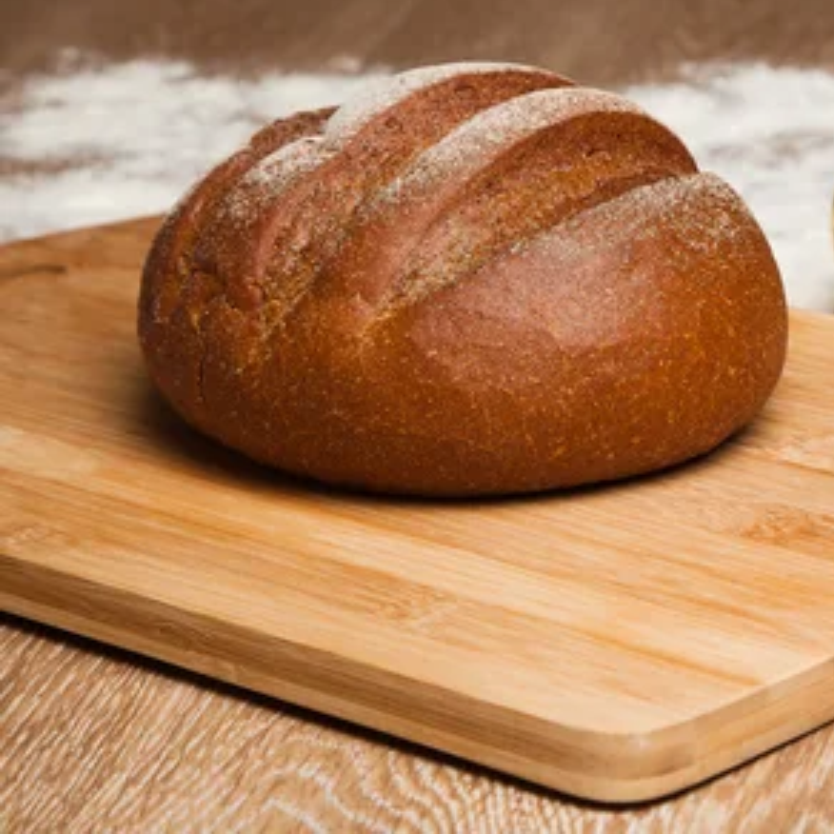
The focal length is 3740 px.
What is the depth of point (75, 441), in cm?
97.9
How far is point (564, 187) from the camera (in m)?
0.964
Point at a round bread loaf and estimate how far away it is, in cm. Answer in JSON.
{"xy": [464, 289], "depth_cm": 92.5}
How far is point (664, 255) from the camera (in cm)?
95.0
